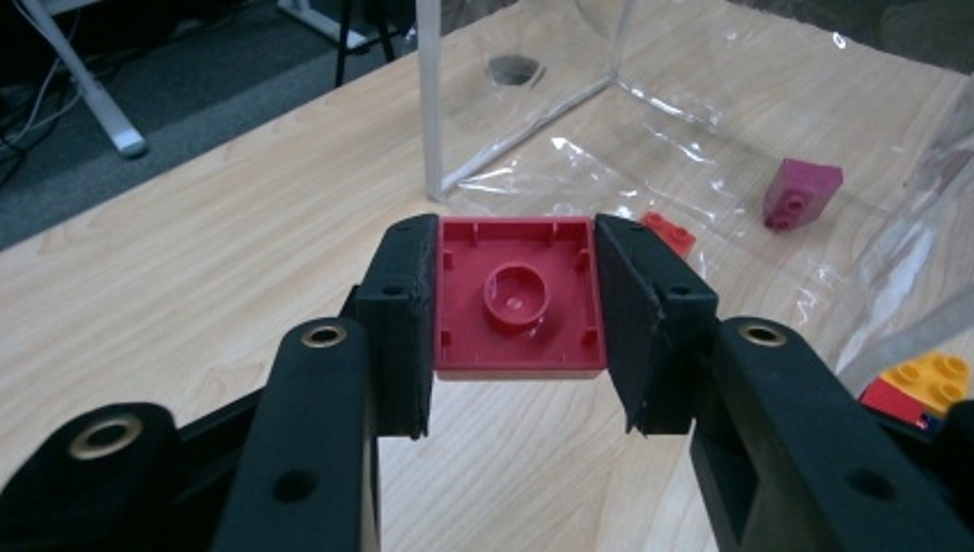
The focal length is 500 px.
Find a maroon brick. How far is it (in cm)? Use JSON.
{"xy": [800, 189], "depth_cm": 28.5}
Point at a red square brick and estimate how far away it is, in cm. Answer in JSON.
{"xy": [518, 302], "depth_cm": 10.7}
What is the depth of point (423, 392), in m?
0.09
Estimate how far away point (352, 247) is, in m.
0.30
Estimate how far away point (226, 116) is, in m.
1.53
